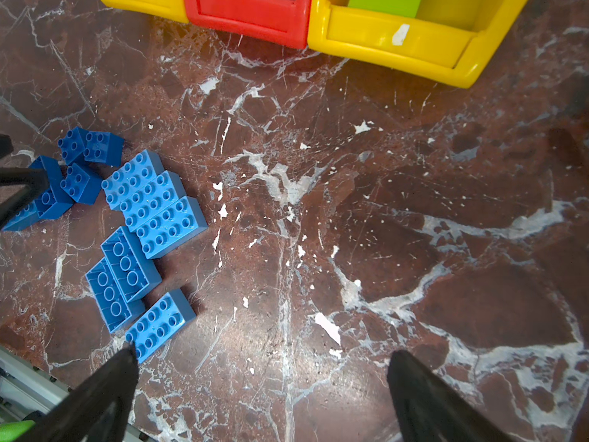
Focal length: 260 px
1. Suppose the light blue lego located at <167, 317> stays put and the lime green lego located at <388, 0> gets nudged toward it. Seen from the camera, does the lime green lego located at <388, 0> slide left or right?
left
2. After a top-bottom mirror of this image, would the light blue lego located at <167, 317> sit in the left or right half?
left
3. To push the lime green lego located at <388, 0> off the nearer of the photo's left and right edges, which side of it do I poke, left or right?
left
